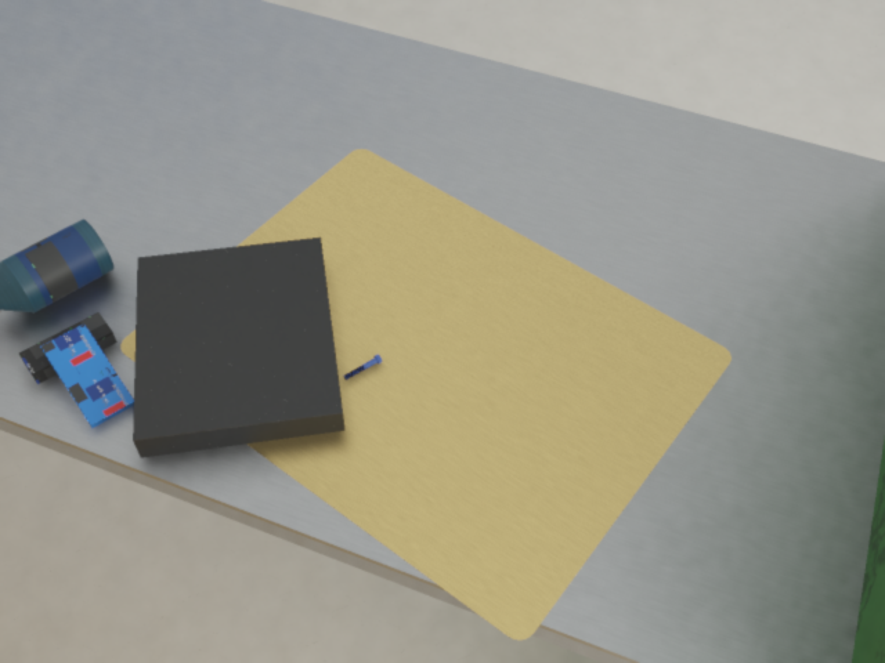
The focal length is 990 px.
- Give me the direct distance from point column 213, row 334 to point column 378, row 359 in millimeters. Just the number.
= 168
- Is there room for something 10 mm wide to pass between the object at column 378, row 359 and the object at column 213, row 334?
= No.
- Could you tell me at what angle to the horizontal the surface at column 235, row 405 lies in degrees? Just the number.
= 0
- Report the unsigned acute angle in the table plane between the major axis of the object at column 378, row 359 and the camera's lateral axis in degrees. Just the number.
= 36
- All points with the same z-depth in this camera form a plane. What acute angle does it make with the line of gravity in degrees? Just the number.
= 53
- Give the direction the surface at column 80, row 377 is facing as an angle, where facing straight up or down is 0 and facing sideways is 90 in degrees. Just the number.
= 13
